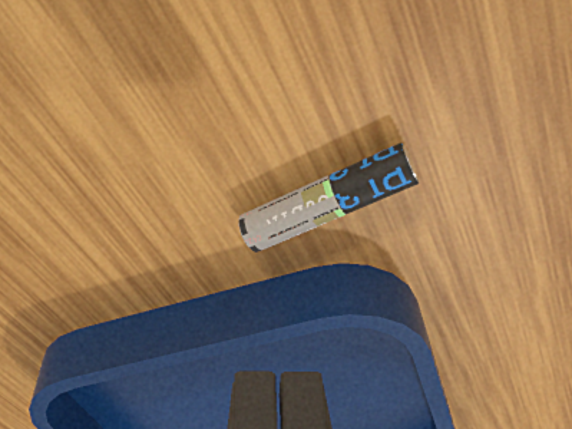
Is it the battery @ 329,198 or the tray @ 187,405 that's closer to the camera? The battery
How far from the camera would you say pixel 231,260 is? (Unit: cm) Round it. Roughly 18 cm
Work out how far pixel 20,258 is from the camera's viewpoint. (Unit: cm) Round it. Roughly 17 cm
